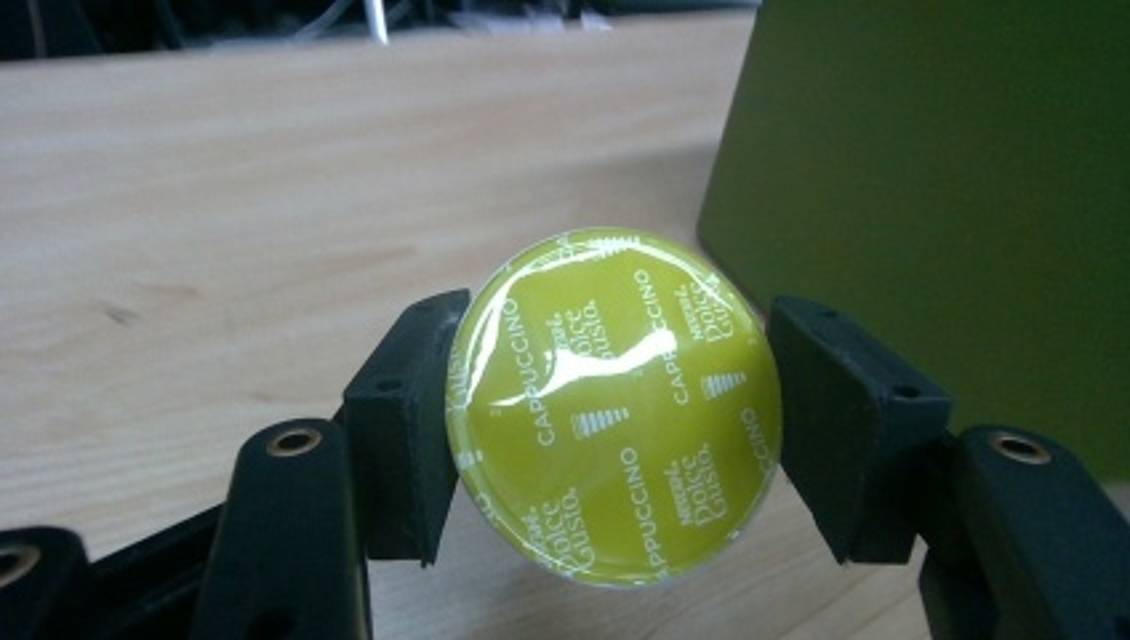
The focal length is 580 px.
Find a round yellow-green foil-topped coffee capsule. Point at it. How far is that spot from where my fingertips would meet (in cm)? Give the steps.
Where the fingertips would meet: pixel (614, 358), depth ≈ 11.4 cm
Round yellow-green foil-topped coffee capsule: pixel (614, 390), depth ≈ 8.8 cm
Ahead = object depth - fingertip depth = 8.8 - 11.4 = -2.6 cm
Right of the fingertips ≈ -0.2 cm
Down from the fingertips ≈ 0.3 cm
Total distance = √(ahead² + right² + down²) = √((-2.6)² + (-0.2)² + 0.3²) = 2.6 cm
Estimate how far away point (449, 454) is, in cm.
8.7
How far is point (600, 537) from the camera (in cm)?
8.6
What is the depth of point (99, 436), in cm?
15.3
